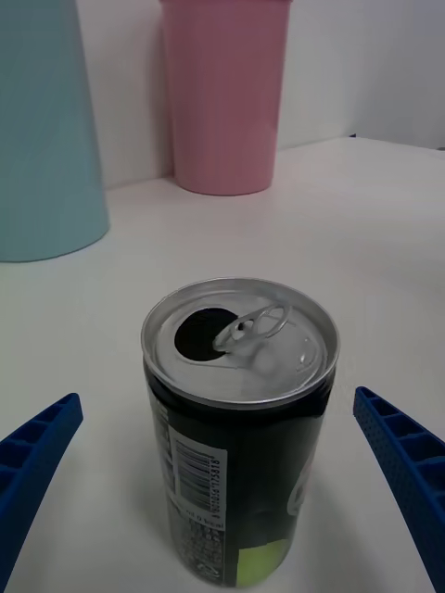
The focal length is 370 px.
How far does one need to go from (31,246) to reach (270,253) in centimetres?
22.9

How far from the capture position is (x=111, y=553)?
0.469 ft

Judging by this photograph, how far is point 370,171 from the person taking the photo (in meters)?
0.61

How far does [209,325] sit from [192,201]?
0.41m

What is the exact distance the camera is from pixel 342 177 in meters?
0.58

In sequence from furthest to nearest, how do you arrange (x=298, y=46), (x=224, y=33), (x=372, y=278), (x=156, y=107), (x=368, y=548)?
(x=298, y=46), (x=156, y=107), (x=224, y=33), (x=372, y=278), (x=368, y=548)

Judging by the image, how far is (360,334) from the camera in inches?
9.97

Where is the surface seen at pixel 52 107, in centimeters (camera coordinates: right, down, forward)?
(-14.0, -15.9, 29.9)

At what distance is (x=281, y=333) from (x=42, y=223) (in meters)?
0.31

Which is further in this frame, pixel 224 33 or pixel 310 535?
pixel 224 33

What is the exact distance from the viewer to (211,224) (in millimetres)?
425

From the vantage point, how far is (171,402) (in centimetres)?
8.6

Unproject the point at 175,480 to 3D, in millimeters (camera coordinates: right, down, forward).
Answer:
(-13, 53, 105)

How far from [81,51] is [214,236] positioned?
20.5 cm

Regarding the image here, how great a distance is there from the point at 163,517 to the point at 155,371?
10.2cm

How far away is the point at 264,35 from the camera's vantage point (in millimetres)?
419

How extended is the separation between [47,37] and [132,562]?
0.35m

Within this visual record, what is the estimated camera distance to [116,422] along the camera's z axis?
19.5 cm

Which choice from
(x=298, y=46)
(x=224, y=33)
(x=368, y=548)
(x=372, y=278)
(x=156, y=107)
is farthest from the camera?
(x=298, y=46)

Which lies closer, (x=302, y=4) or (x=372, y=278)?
(x=372, y=278)

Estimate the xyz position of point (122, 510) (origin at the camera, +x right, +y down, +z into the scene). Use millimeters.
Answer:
(-43, 92, 157)

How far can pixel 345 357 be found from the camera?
0.24 metres
